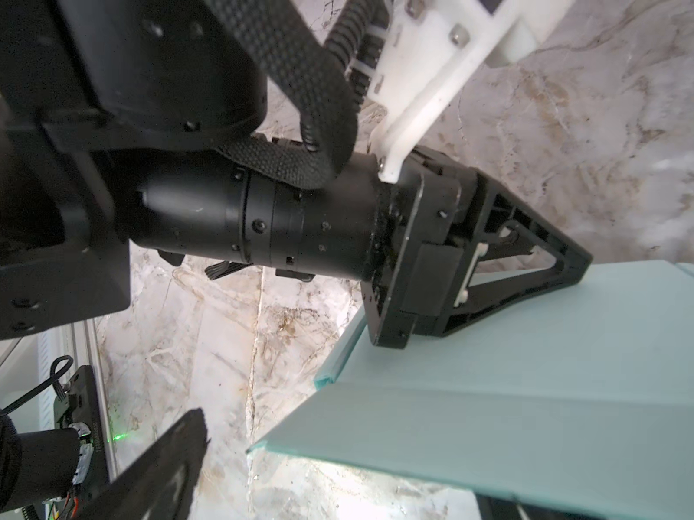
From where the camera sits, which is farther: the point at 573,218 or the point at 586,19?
the point at 586,19

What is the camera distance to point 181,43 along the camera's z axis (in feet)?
0.215

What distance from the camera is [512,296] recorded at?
137 mm

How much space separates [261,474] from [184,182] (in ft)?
0.741

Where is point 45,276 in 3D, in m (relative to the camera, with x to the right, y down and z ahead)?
(-0.091, 0.005, 0.084)

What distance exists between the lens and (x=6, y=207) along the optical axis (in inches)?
3.30

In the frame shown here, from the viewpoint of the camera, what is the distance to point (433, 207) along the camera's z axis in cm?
9.2

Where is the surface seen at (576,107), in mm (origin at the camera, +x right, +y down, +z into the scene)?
(162, -101, 213)

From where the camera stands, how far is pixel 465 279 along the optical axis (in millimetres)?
113

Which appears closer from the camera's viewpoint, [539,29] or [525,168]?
[539,29]

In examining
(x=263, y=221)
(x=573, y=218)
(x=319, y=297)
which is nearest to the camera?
(x=263, y=221)

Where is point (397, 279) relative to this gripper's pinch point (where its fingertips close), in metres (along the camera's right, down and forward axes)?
(0.022, -0.043, 0.006)

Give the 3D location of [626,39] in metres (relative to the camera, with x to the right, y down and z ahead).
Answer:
(0.195, -0.145, 0.212)

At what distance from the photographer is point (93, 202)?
89 mm

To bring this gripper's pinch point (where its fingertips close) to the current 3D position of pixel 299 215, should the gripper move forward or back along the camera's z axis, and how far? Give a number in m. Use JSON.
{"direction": "forward", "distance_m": 0.017}

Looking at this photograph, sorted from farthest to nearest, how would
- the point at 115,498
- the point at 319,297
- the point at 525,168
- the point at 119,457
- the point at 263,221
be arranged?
the point at 119,457, the point at 319,297, the point at 525,168, the point at 263,221, the point at 115,498

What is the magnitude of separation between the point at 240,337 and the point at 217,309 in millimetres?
47

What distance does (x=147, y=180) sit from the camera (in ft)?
0.339

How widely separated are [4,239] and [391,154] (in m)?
0.121

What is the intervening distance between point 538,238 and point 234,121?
0.404ft

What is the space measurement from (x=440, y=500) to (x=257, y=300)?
20.4 cm

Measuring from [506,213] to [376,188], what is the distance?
0.162 feet

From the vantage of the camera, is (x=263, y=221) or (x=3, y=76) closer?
(x=3, y=76)

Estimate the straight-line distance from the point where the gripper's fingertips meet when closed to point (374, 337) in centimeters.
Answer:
3.2

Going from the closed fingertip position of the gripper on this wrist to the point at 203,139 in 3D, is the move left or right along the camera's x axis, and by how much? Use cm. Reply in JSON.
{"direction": "left", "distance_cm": 3.6}

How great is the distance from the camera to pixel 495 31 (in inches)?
3.45

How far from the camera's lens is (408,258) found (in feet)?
0.324
